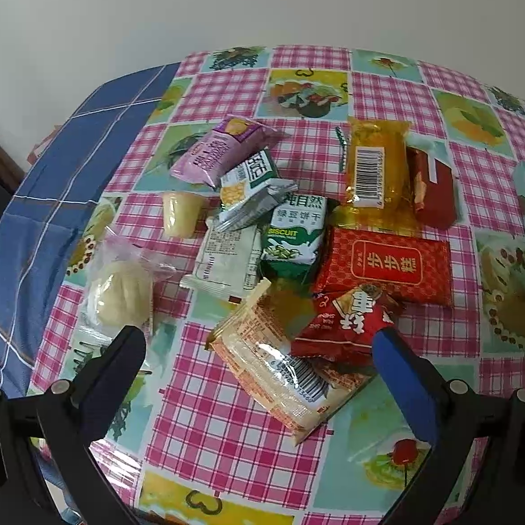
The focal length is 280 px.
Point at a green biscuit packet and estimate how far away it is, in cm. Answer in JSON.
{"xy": [292, 239], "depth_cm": 20.1}
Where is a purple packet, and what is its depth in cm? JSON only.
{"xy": [237, 138], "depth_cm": 25.6}
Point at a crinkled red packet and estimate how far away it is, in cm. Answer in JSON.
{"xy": [413, 269], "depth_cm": 18.9}
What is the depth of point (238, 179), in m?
0.23
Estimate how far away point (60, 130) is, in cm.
44.4
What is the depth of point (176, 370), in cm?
19.1
